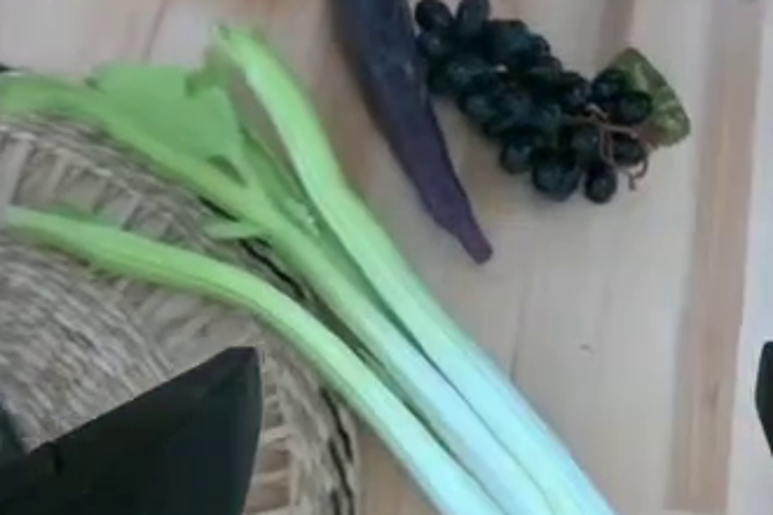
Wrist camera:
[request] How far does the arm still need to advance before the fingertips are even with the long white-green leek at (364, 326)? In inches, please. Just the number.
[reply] 7.8
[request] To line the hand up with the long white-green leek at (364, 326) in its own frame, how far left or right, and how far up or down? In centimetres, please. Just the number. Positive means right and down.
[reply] [-4.3, 8.7]
